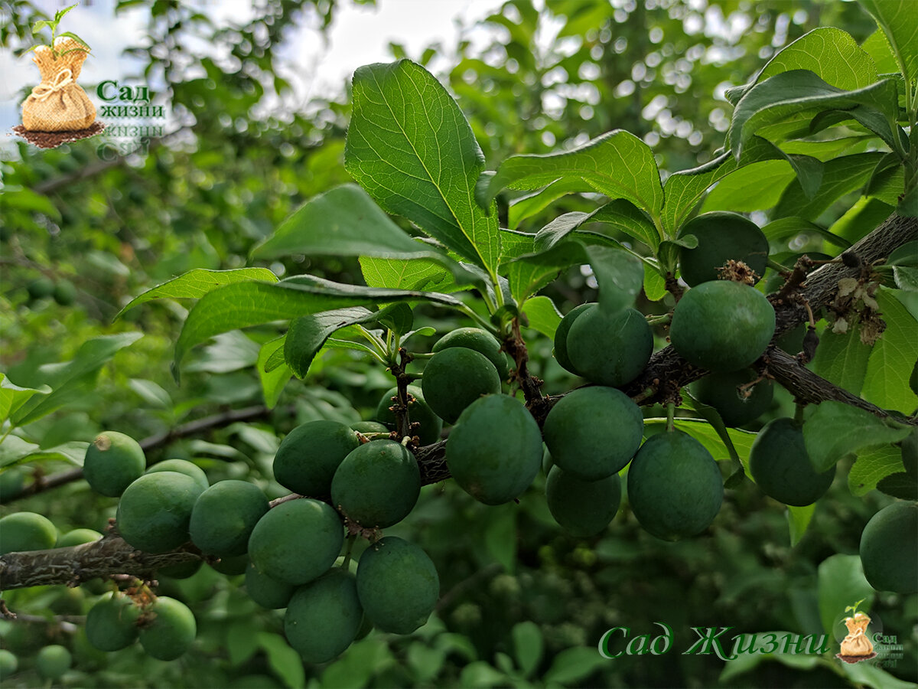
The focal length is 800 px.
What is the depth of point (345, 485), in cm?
19.8
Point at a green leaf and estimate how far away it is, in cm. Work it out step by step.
Position in the image: (280, 306)
Edges: (187, 320), (454, 298)
Apparent size = √((454 − 187)² + (320 − 298)²) = 268 px
Actual size ≈ 6.0 cm
Distance from the camera = focal length × actual size ÷ apparent size = 800 × 6.0 ÷ 268 = 17.9 cm
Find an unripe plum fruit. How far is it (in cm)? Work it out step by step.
Position in the image: (495, 449)
Edges: (487, 504), (502, 395)
Apparent size = √((502 − 487)² + (504 − 395)²) = 110 px
Actual size ≈ 2.5 cm
Distance from the camera = focal length × actual size ÷ apparent size = 800 × 2.5 ÷ 110 = 18.2 cm
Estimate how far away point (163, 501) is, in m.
0.221
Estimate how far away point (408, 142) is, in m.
0.203
